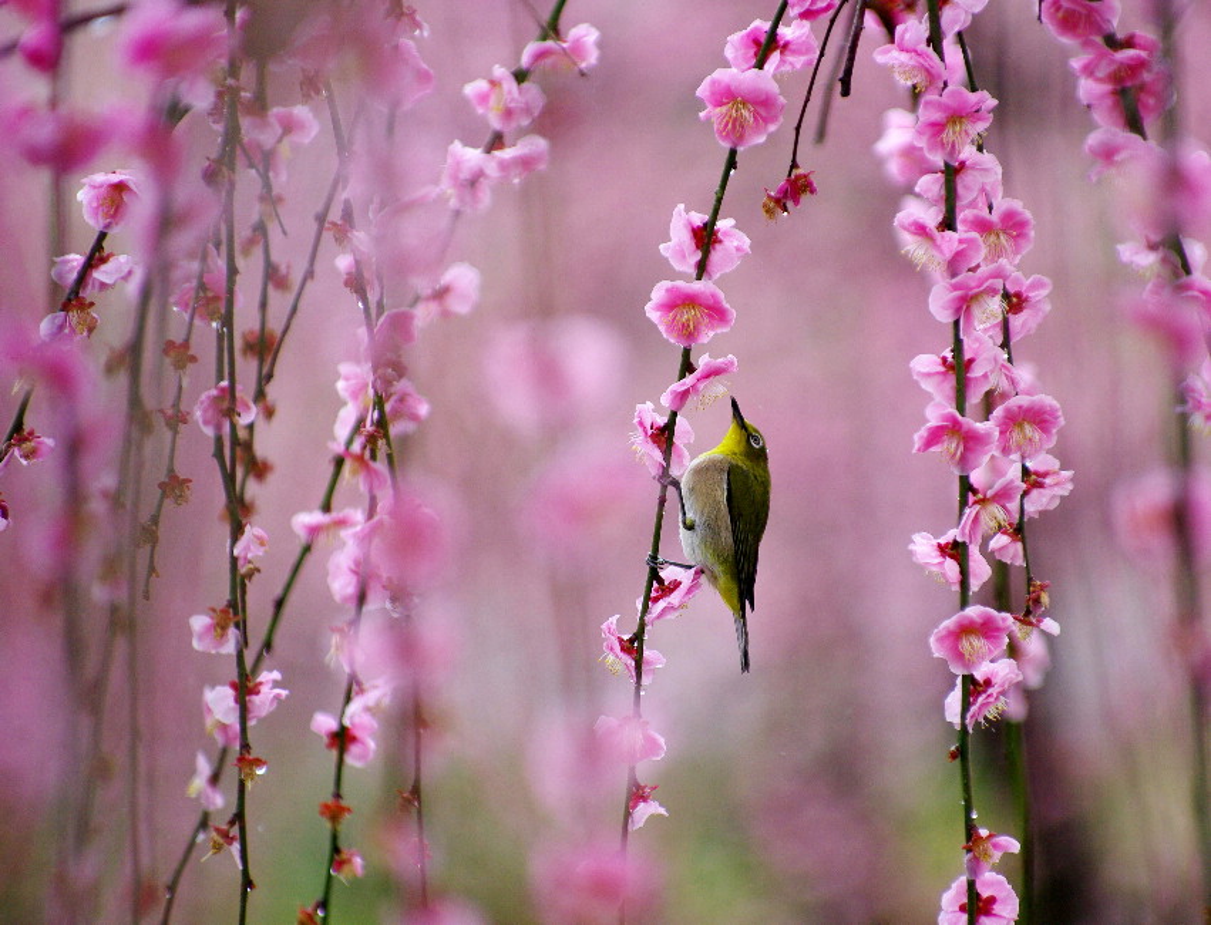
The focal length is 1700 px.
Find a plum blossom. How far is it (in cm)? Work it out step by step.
Location: (740, 106)
Edge pixels: (702, 83), (776, 127)
Size in pixels = √((776 - 702)² + (127 - 83)²) = 86 px
Actual size ≈ 3.5 cm
Distance from the camera = focal length × actual size / size in pixels = 1700 × 3.5 / 86 = 69.2 cm
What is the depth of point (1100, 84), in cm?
65.3
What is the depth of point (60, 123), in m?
0.549
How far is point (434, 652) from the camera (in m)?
0.612
